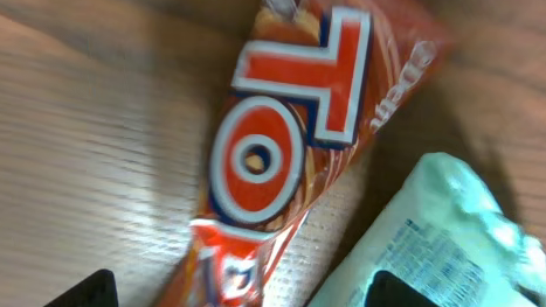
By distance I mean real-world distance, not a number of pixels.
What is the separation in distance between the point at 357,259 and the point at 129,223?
74 millimetres

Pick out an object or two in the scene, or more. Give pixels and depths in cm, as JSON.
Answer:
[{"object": "pale packet", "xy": [436, 263], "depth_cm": 9.9}, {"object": "red packet", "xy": [289, 147], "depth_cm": 9.7}]

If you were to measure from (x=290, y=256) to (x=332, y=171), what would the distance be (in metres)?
0.04

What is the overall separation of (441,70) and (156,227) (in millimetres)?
103

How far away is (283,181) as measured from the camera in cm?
9.8

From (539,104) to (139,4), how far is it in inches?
4.91

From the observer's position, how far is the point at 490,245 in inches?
4.02

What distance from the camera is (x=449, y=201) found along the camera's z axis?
104 mm

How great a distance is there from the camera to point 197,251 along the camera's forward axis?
0.10 m

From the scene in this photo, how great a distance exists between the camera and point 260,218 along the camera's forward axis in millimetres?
97

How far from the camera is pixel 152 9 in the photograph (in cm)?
10.8

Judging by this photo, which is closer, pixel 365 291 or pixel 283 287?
pixel 365 291

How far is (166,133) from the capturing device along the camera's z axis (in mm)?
117

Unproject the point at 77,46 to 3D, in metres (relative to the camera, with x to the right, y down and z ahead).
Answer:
(-0.059, -0.032, 0.109)

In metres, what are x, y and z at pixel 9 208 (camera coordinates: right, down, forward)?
(-0.089, 0.018, 0.119)

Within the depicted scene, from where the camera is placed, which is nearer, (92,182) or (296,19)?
(296,19)

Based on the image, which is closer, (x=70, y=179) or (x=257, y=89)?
(x=257, y=89)

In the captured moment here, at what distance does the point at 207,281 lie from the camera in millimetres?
100
